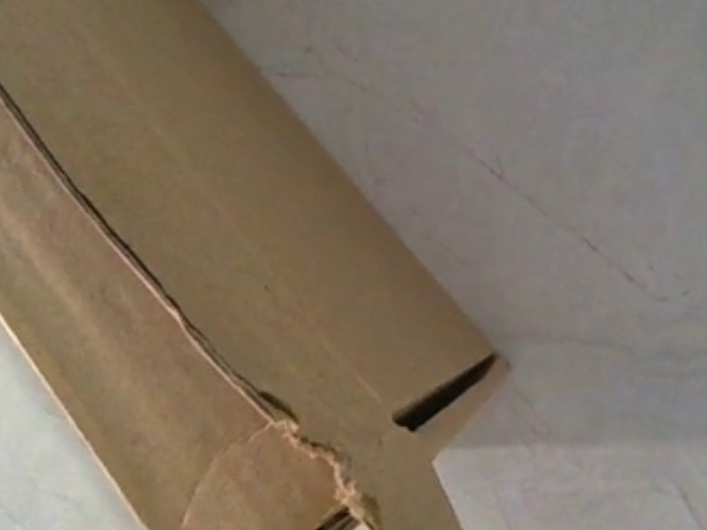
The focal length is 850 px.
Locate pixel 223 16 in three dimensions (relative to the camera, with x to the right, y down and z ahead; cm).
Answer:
(-4.3, -8.3, 28.7)

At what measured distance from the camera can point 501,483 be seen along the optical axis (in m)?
0.25

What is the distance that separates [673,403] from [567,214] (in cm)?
6.4

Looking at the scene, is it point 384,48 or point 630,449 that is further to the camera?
point 384,48

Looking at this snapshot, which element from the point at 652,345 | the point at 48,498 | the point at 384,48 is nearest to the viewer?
the point at 652,345

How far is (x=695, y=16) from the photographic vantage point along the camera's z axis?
24.5 cm

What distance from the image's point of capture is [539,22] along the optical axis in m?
0.26

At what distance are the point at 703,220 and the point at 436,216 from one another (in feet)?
0.26

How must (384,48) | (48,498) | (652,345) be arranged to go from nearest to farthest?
(652,345) → (384,48) → (48,498)

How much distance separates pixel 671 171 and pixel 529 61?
0.06 meters

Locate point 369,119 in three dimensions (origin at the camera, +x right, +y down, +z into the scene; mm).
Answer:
(6, -46, 271)

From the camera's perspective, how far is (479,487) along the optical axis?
0.26 m

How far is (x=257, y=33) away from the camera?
0.28 m

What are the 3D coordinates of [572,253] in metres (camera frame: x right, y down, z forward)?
(0.066, -0.004, 0.252)

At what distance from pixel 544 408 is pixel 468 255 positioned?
5.2 centimetres

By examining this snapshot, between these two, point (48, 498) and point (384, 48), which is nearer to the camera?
point (384, 48)

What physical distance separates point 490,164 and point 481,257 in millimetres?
29

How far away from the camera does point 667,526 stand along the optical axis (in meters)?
0.24

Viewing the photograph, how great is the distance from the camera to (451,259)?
0.858ft

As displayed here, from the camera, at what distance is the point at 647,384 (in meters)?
0.24

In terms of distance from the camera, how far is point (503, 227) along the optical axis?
0.26 metres

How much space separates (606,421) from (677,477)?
26 mm

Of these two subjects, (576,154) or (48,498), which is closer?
(576,154)
